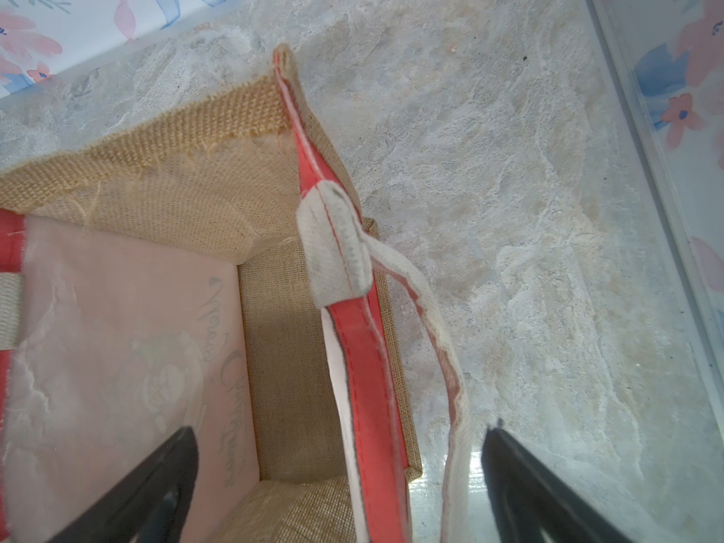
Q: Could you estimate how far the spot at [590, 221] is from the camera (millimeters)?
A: Depth: 327 mm.
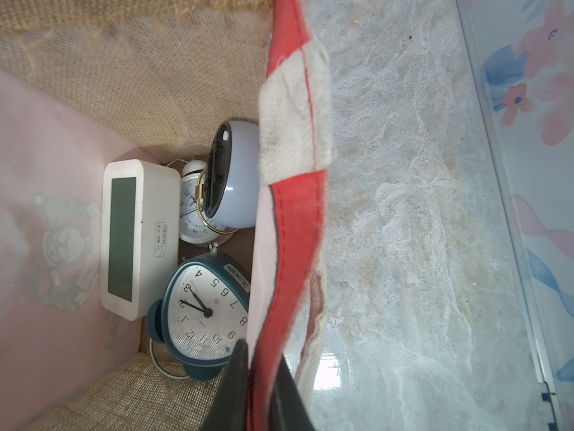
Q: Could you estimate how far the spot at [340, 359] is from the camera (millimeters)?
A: Depth: 307 mm.
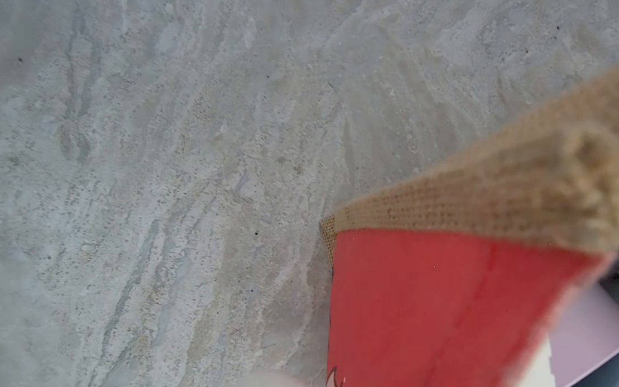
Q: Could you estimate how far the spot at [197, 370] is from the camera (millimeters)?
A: Depth: 269 mm.
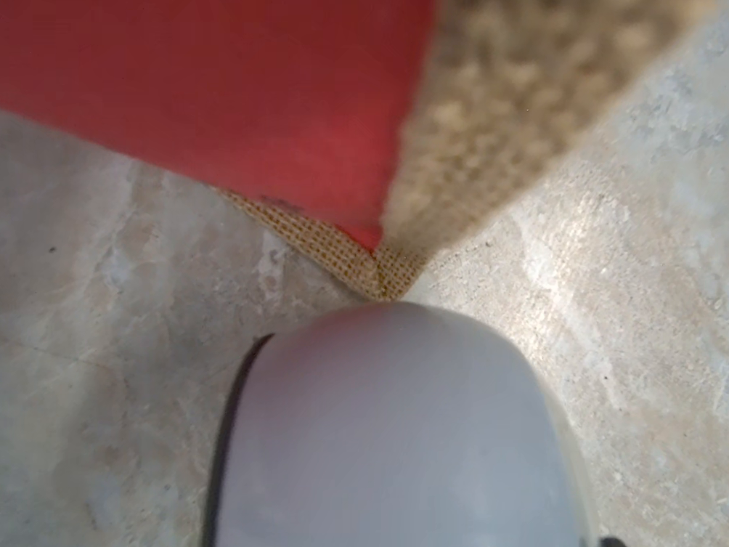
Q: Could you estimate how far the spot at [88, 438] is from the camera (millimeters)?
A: Depth: 153 mm.
